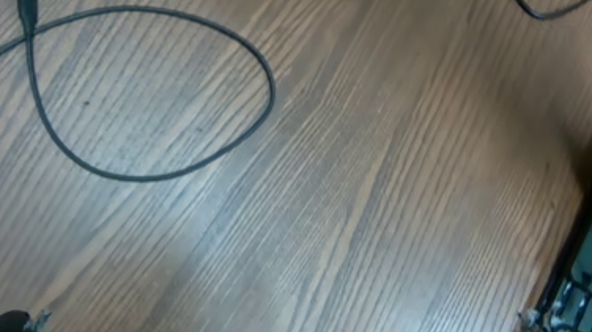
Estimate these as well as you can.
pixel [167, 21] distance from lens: 17.0 inches
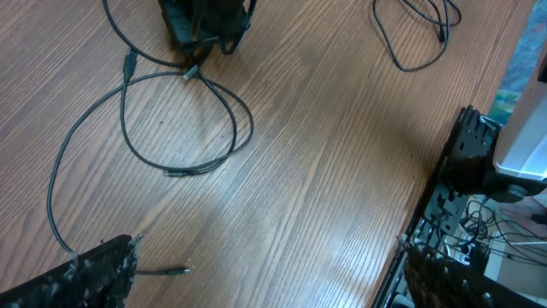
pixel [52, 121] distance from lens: 14.6 inches
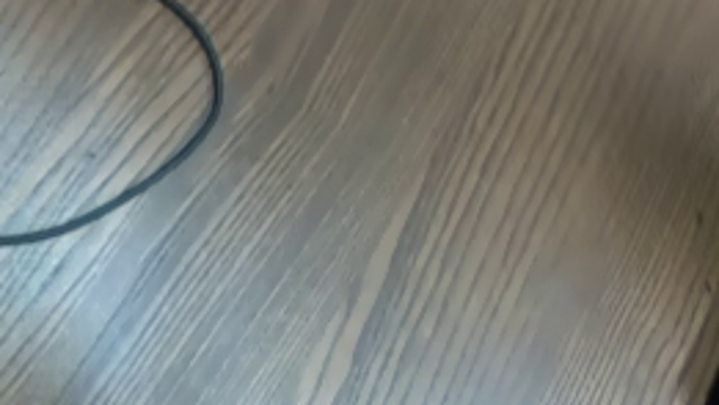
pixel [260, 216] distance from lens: 17.3 inches
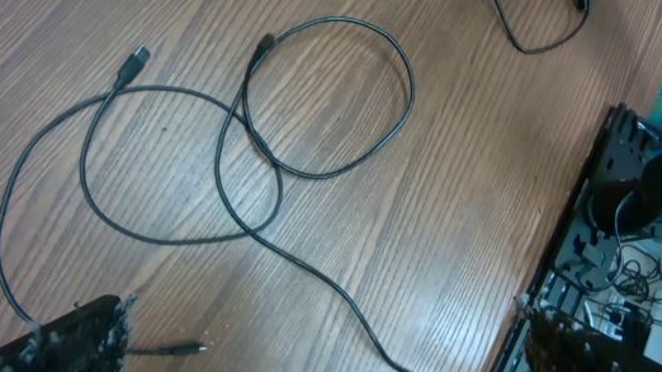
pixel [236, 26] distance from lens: 17.2 inches
